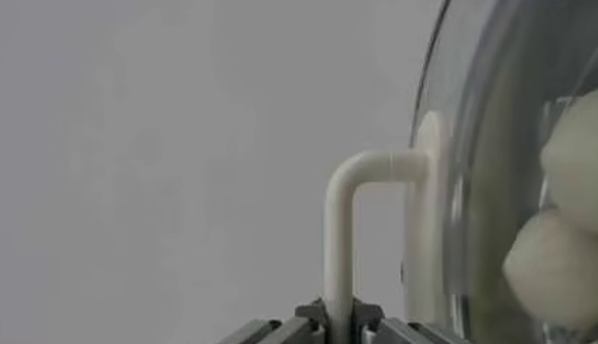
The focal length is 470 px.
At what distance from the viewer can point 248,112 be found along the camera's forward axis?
21.23 inches

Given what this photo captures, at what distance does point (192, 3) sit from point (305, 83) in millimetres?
158

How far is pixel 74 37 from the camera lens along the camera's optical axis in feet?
1.78

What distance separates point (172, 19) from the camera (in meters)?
0.54

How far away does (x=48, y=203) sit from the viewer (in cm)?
53.2

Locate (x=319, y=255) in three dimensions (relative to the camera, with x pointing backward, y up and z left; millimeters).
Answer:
(-528, -96, -24)

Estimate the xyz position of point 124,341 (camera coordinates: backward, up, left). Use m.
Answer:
(-0.517, -0.190, 0.194)

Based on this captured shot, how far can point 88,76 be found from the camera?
1.774 feet

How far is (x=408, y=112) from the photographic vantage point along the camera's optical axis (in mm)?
533

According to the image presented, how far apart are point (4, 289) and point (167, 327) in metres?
0.19

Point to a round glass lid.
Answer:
(501, 103)

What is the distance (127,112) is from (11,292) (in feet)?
0.79

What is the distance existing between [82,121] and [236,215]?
0.20 meters

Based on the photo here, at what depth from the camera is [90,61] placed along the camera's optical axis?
0.54 meters

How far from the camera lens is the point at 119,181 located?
53.7 cm
